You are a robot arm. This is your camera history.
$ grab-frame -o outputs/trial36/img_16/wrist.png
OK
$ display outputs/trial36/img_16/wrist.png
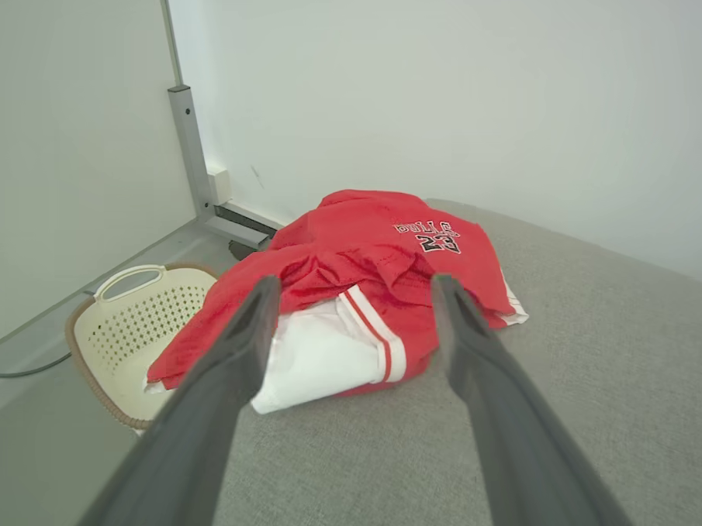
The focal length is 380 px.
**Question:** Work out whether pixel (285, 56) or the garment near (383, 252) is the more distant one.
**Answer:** Of pixel (285, 56) and the garment near (383, 252), the more distant from the viewpoint is pixel (285, 56).

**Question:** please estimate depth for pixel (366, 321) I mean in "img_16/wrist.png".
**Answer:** The distance between the camera and pixel (366, 321) comes out to 269 mm.

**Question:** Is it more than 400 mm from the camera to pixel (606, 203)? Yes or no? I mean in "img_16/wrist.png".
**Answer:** Yes.

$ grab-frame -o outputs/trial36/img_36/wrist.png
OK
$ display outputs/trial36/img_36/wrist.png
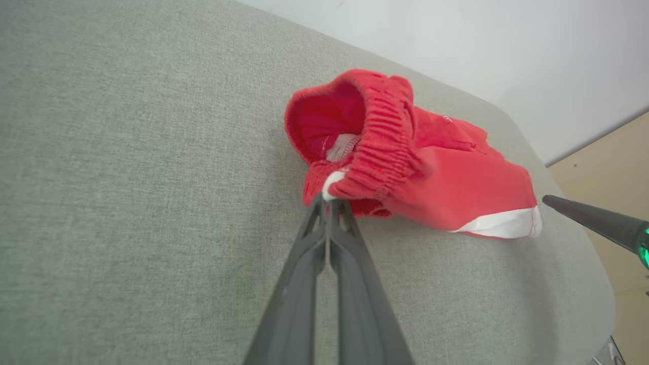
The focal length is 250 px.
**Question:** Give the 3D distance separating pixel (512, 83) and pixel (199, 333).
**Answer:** The estimated distance from pixel (199, 333) to pixel (512, 83) is 926 mm.

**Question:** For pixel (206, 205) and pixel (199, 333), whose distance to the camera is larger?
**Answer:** Of the two, pixel (206, 205) and pixel (199, 333), the farther is pixel (206, 205).

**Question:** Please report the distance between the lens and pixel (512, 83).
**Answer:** Seen from the camera, pixel (512, 83) lies at a depth of 699 mm.

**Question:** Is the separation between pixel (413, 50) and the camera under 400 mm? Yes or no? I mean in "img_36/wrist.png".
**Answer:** No.

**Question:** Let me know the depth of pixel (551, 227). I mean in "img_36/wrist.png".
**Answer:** The camera is separated from pixel (551, 227) by 355 mm.

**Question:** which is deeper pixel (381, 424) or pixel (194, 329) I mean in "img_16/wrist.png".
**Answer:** Measured from the camera, the farther of pixel (381, 424) and pixel (194, 329) is pixel (194, 329).

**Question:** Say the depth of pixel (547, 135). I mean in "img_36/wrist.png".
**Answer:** The range from the camera to pixel (547, 135) is 927 mm.

